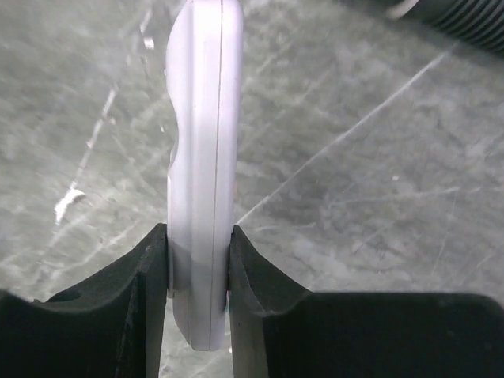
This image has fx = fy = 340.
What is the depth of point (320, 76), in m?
0.241
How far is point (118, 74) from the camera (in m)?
0.247
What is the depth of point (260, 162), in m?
0.253
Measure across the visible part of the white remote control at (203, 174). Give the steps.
Physical size ≈ 2.2 cm
Endpoints: (168, 173), (234, 175)
Size in pixels = √((234 − 168)² + (175 − 173)²) = 66 px
